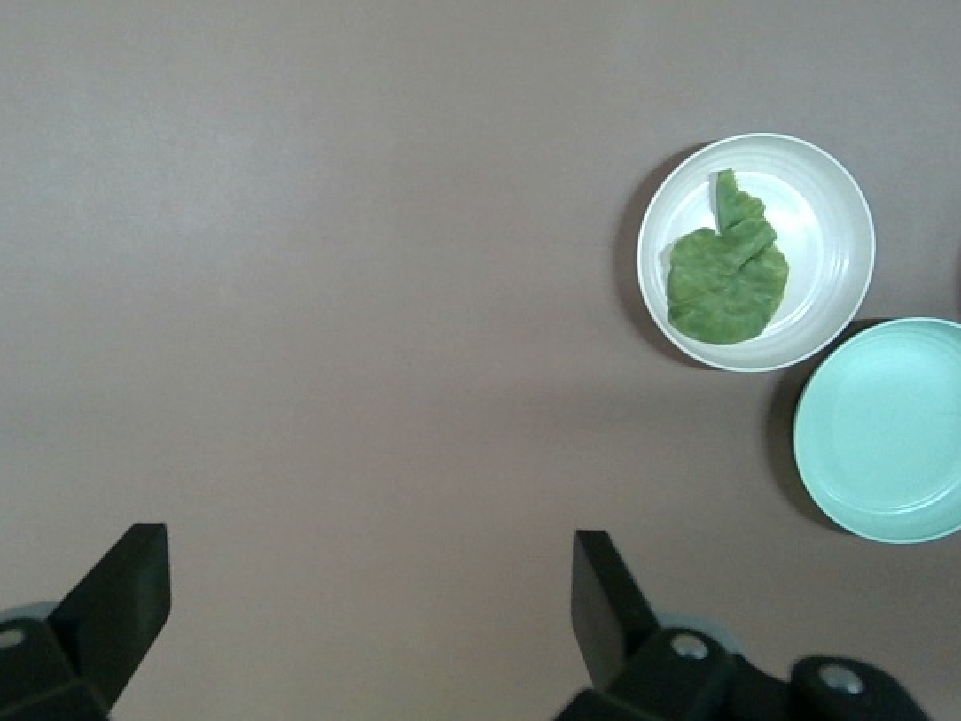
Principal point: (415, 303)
Tell me the coordinates of the dark green lettuce in the camera's frame of reference, where the axes are x right, y down, z forward, in cm.
=> [26.0, -1.8, 57.3]
